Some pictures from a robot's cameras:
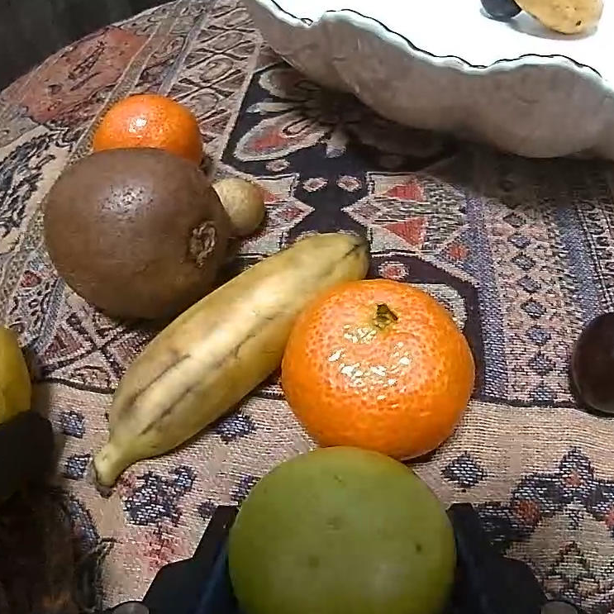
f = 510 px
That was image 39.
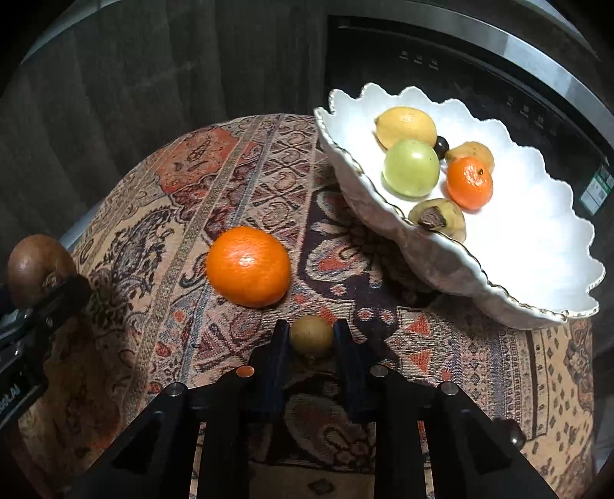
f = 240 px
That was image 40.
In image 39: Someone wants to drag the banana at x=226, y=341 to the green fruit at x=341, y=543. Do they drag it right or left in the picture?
Right.
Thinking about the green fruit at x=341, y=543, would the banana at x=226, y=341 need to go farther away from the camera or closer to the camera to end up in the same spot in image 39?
Closer.
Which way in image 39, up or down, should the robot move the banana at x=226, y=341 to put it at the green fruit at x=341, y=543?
Down.
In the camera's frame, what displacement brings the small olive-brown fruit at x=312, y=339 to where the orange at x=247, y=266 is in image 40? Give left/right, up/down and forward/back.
3.0 centimeters to the left / 3.4 centimeters up / 0.2 centimeters back.
